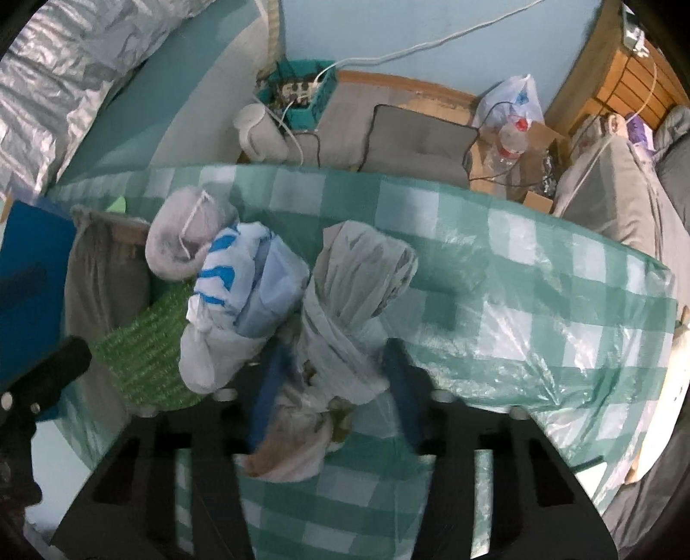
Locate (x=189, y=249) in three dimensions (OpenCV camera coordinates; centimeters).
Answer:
(-7.8, -1.6, 12.9)

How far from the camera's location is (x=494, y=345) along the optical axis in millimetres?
127

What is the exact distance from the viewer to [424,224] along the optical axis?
0.144 meters

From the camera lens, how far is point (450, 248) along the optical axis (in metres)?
0.139

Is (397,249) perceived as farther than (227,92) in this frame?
No

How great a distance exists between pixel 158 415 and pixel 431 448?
0.085 m

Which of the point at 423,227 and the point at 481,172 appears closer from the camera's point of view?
the point at 423,227

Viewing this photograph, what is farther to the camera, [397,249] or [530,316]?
[530,316]

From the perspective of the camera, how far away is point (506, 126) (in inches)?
23.77

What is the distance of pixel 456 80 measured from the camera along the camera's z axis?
78.0 centimetres

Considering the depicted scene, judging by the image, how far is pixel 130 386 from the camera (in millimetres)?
130

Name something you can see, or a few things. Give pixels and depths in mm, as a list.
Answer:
- beige cloth (293, 448): 109 mm
- knotted grey plastic bag (354, 297): 104 mm

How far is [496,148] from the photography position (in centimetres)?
69.4

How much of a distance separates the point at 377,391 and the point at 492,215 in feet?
0.392

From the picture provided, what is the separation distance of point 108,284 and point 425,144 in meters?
0.717

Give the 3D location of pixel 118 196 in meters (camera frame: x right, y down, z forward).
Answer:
(-0.223, -0.085, 0.198)

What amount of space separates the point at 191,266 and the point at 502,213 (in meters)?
0.184

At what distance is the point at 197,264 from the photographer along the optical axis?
13.3 cm
